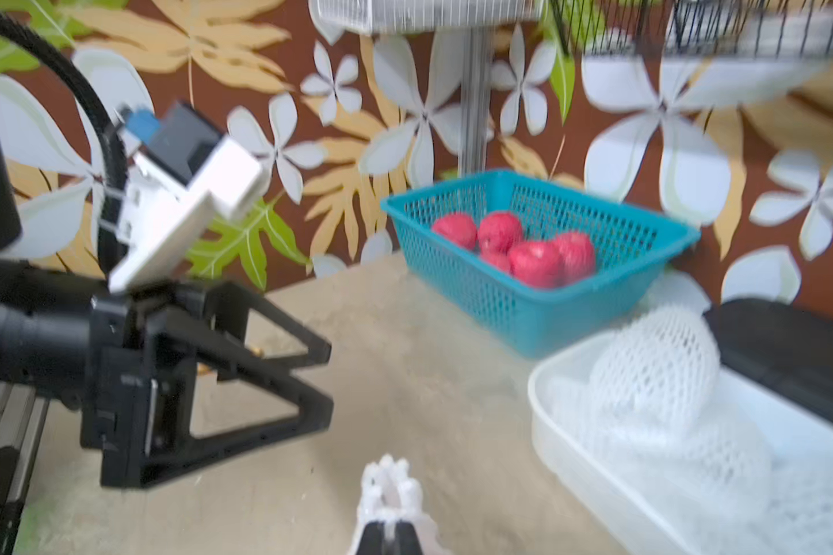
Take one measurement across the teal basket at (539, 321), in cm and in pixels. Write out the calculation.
True size: about 32.9 cm
Opposite edges: (395, 228), (640, 299)
Size in pixels = sqrt((640 - 395)^2 + (299 - 228)^2) = 255 px
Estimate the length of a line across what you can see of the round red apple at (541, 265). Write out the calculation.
True size: about 6.4 cm
Opposite edges: (511, 265), (562, 265)
Size in pixels = 562 - 511 = 51 px
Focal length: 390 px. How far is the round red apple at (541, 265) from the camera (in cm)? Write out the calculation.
Distance from the camera = focal length * true size / size in pixels = 390 * 6.4 / 51 = 48.9 cm
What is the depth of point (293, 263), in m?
0.685
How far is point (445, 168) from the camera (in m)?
0.754
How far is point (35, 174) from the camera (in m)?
0.464
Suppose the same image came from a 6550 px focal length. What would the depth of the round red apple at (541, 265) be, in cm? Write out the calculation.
Distance from the camera = focal length * true size / size in pixels = 6550 * 6.4 / 51 = 822.0 cm
